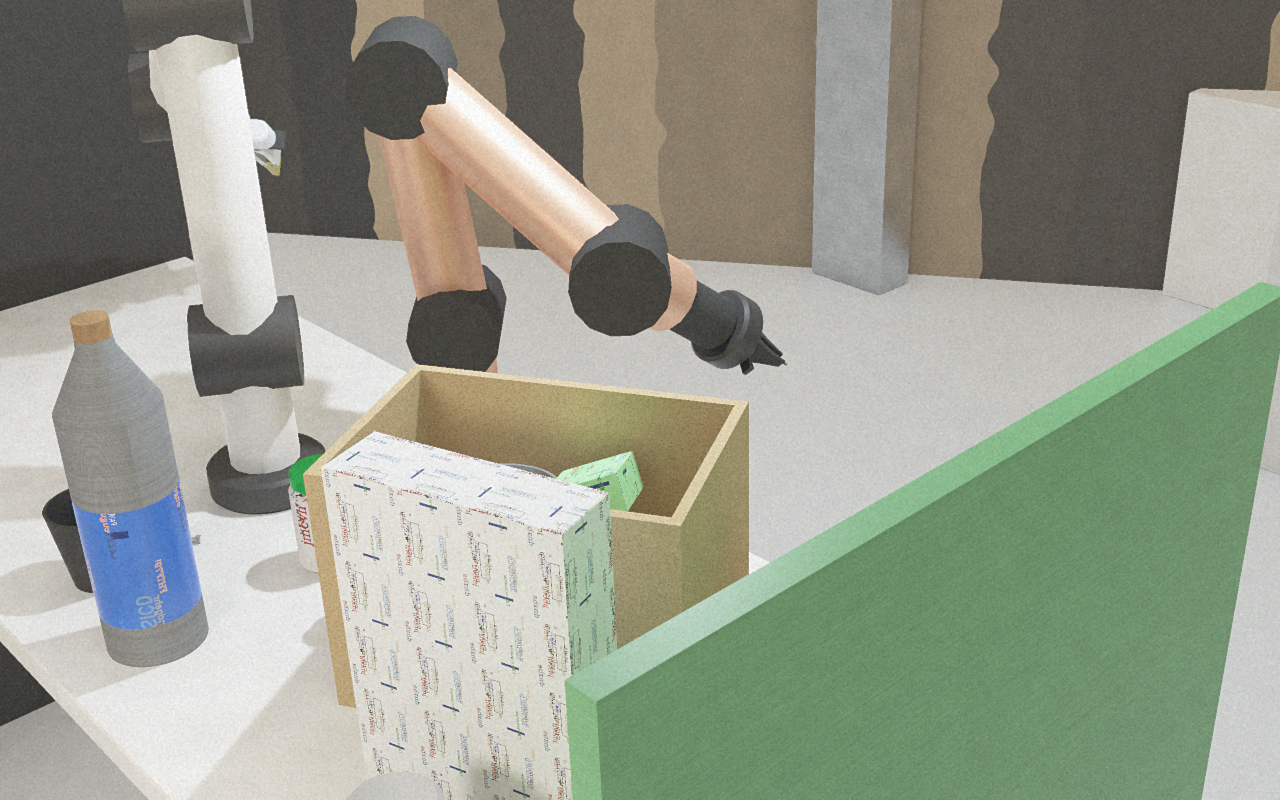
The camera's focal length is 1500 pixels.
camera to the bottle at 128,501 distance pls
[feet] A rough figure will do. 4 feet.
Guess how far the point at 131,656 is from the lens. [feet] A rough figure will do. 4 feet.
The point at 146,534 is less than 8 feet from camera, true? Yes.
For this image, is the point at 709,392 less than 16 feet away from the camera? Yes.
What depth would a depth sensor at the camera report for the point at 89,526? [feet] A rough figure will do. 4 feet.
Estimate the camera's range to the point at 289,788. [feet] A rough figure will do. 4 feet.
